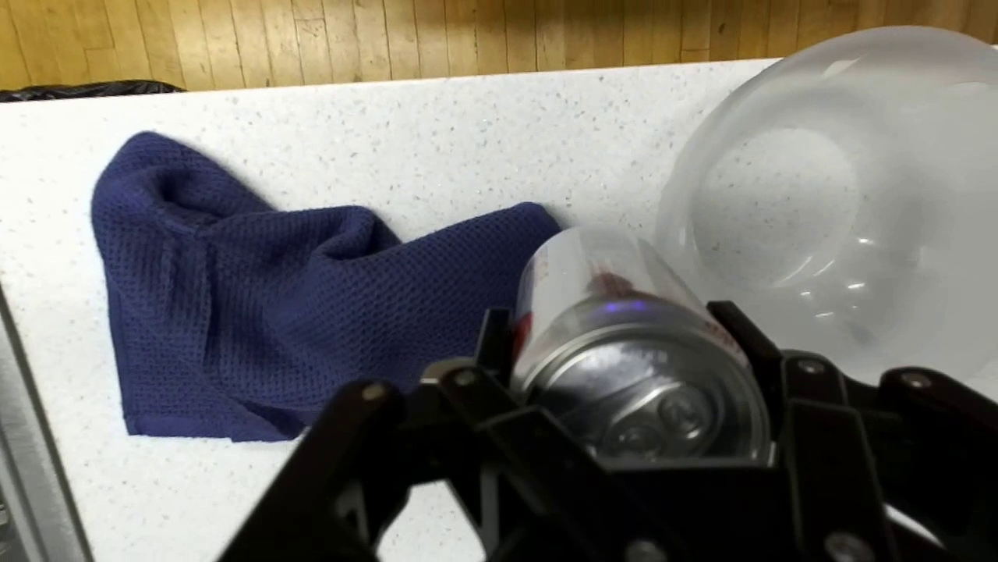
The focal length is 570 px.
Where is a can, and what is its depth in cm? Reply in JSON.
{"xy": [646, 374], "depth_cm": 12.7}
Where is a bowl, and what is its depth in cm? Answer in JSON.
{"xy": [779, 211], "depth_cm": 36.0}
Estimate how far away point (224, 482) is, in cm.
40.3
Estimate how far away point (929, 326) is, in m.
0.339
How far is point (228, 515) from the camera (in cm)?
41.1
